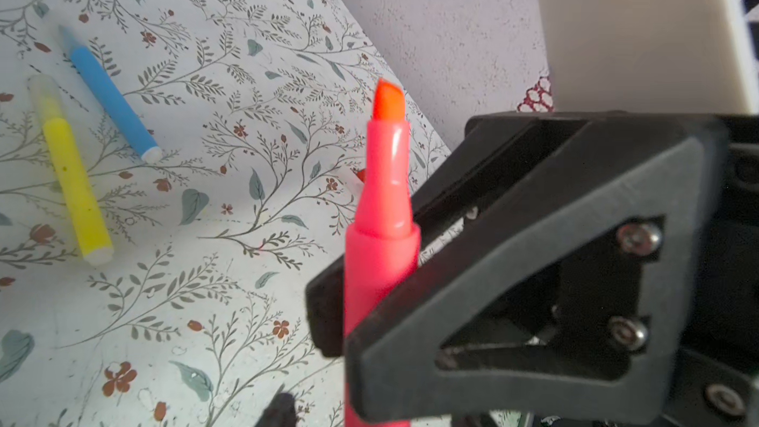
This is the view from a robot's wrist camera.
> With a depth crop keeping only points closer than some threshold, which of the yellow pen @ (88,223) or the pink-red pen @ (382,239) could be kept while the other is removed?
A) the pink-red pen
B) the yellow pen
A)
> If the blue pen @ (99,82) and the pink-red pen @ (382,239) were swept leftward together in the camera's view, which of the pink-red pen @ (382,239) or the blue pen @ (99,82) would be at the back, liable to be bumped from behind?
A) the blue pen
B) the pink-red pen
B)
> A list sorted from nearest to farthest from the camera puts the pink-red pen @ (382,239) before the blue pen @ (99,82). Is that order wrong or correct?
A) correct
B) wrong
A)
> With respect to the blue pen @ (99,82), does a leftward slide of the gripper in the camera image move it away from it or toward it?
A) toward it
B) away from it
A)
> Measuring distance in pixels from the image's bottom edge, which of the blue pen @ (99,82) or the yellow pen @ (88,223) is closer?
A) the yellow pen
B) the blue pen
A)
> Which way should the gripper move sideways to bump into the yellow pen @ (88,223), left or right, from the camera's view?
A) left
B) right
A)
